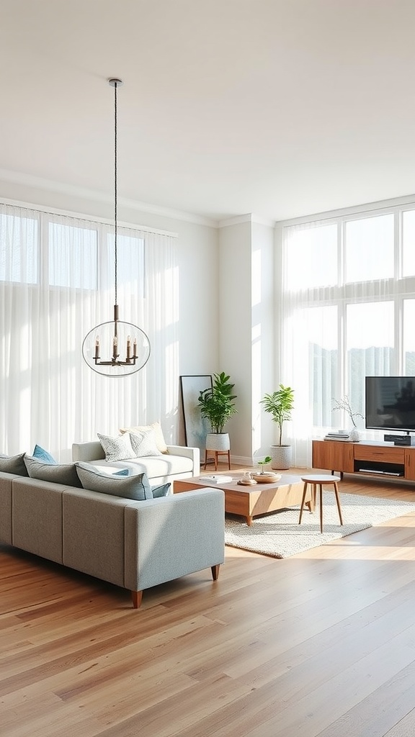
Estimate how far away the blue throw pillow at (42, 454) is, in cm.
497.3
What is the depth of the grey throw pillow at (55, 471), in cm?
440.2
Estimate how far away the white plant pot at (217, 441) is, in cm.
854.7
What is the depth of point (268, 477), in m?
5.863
